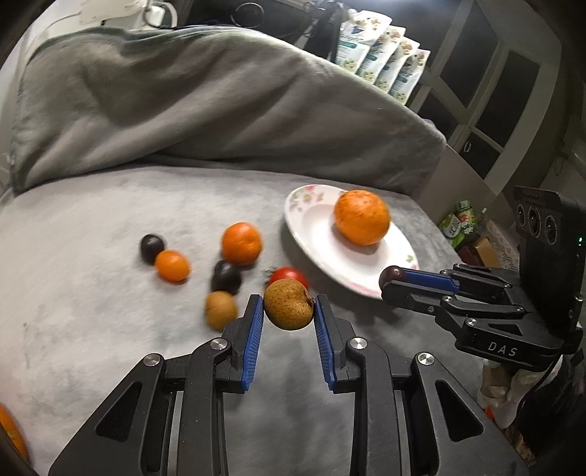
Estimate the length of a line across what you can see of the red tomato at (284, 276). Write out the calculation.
Physical size ≈ 2.9 cm
Endpoints: (271, 275), (306, 279)
Apparent size = √((306 − 271)² + (279 − 275)²) = 35 px
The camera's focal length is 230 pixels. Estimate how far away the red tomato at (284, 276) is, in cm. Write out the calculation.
Distance = focal length × physical size / apparent size = 230 × 2.9 / 35 = 19.1 cm
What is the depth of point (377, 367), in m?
0.063
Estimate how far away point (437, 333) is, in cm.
21.5
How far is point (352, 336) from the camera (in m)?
0.086
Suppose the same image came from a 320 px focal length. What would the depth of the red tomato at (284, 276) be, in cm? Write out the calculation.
Distance = focal length × physical size / apparent size = 320 × 2.9 / 35 = 26.5 cm
